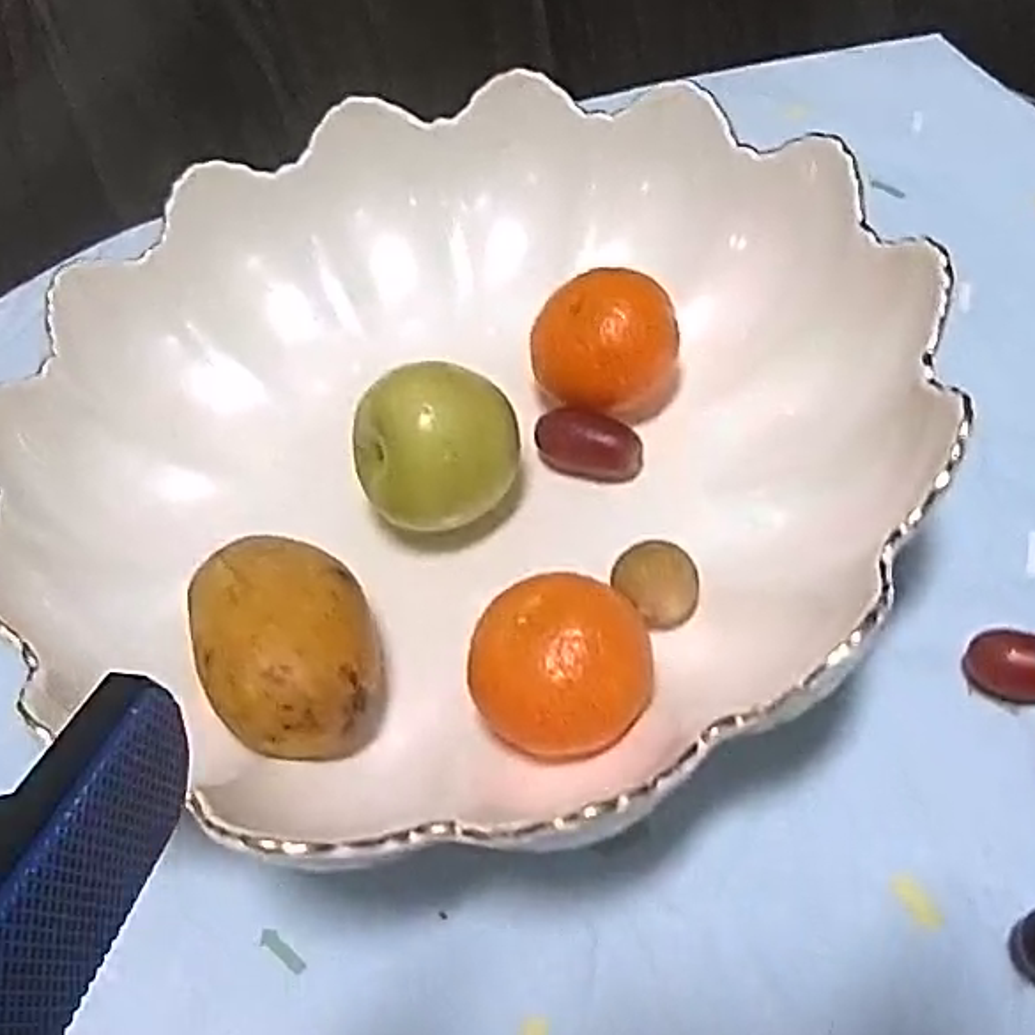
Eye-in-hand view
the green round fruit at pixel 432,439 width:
4.7 cm
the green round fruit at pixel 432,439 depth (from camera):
29.2 cm
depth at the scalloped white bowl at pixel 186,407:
34.4 cm
